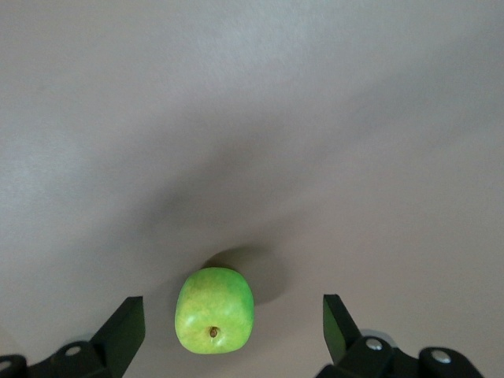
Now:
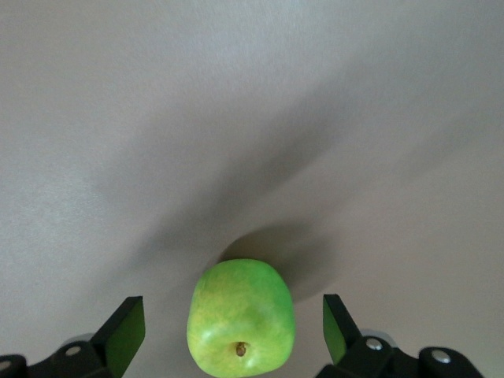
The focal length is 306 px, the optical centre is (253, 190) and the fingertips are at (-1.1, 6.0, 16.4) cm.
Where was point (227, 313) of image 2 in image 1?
[209, 305]
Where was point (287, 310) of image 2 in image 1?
[250, 308]
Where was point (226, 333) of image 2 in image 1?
[206, 319]
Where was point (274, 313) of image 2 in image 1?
[241, 309]
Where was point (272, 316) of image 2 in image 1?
[240, 311]
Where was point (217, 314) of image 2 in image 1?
[202, 305]
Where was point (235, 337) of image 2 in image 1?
[212, 322]
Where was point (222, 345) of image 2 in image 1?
[201, 327]
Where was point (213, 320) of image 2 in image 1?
[198, 309]
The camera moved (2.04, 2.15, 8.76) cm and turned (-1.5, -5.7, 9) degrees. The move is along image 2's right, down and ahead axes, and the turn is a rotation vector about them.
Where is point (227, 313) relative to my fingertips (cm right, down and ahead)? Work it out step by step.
Match in image 1: (209, 305)
Lens distortion: small
With the camera's turn undone = (209, 305) rotated by (1.5, 5.7, -9) degrees = (257, 298)
Parallax in x = 257 - 227 = 30 px
Pixels from centre = 257 - 253 = 4 px
Depth = (focal length * move right - pixels from centre * move ahead) / parallax = (306 * 2.04 - 4 * 8.76) / 30 = (624.24 - 35.04) / 30 = 589.2 / 30 = 19.6 cm
Right of the camera = (x - centre x) * depth / focal length = (227 - 253) * 19.6 / 306 = -1.7 cm
Down from the camera = (y - centre y) * depth / focal length = (313 - 190) * 19.6 / 306 = 7.9 cm
Offset = (right, down, depth) - fingertips = (-1.7, 7.9, 19.6) - (-1.1, 6.0, 16.4) = (-0.6, 1.9, 3.2) cm
Between the fingers? no
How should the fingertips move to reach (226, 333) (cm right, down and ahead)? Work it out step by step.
Match in image 1: (206, 319)
Lens distortion: small
With the camera's turn undone = (206, 319) rotated by (1.5, 5.7, -9) degrees = (257, 312)
Parallax in x = 257 - 226 = 31 px
Pixels from centre = 257 - 253 = 4 px
Depth = (focal length * move right - pixels from centre * move ahead) / parallax = (306 * 2.04 - 4 * 8.76) / 31 = (624.24 - 35.04) / 31 = 589.2 / 31 = 19.0 cm
Right of the camera = (x - centre x) * depth / focal length = (226 - 253) * 19.0 / 306 = -1.7 cm
Down from the camera = (y - centre y) * depth / focal length = (333 - 190) * 19.0 / 306 = 8.9 cm
Offset = (right, down, depth) - fingertips = (-1.7, 8.9, 19.0) - (-1.1, 6.0, 16.4) = (-0.6, 2.9, 2.6) cm
Between the fingers? no
